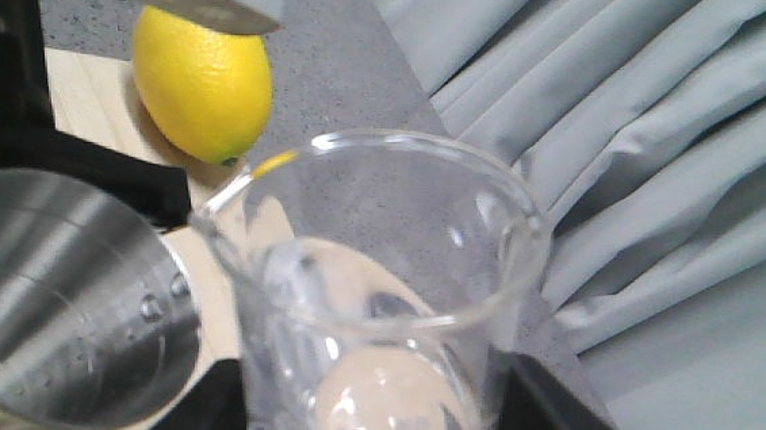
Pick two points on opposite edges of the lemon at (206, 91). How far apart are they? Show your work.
True span ≈ 6.3 cm
Edge pixels: (133, 71), (270, 110)
Apparent span = √((270 − 133)² + (110 − 71)²) = 142 px
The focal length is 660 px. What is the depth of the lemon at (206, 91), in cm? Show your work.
Distance from the camera = focal length × true span ÷ apparent span = 660 × 6.3 ÷ 142 = 29.3 cm
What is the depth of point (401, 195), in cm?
11.2
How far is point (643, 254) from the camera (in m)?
0.557
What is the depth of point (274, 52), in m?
0.495
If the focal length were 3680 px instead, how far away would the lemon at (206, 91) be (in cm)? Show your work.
Distance from the camera = focal length × true span ÷ apparent span = 3680 × 6.3 ÷ 142 = 163.3 cm
